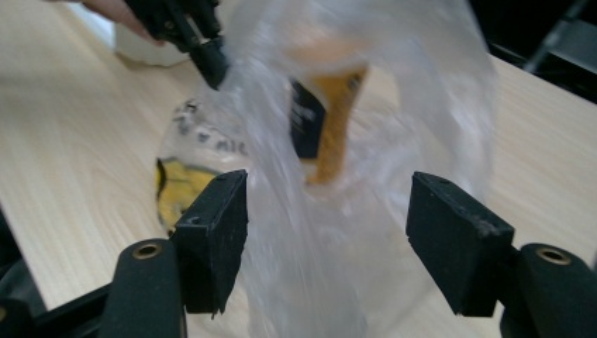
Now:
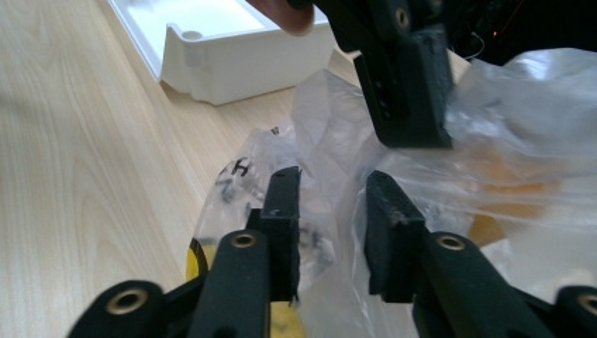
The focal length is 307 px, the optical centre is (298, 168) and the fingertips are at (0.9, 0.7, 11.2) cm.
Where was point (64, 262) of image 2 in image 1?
[67, 185]
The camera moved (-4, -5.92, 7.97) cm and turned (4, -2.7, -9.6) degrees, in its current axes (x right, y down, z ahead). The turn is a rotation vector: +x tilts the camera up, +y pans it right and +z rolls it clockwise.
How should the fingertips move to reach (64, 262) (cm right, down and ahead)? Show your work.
Same point in image 1: (67, 185)
Lens distortion: small
Corrected for the turn = (67, 185) rotated by (-4, 2.7, 9.6) degrees = (87, 169)
Disparity in y = 169 - 262 = -93 px
Pixels from centre = 169 - 168 = 1 px
Depth = (focal length * move down - pixels from centre * move ahead) / disparity = (307 * (-5.92) - 1 * 7.97) / (-93) = (-1817.44 - 7.97) / (-93) = -1825.41 / (-93) = 19.6 cm
Right of the camera: about -15.1 cm
Down from the camera: about 6.1 cm
Offset = (right, down, depth) - fingertips = (-15.1, 6.1, 19.6) - (0.9, 0.7, 11.2) = (-16.0, 5.4, 8.4) cm
Between the fingers? no
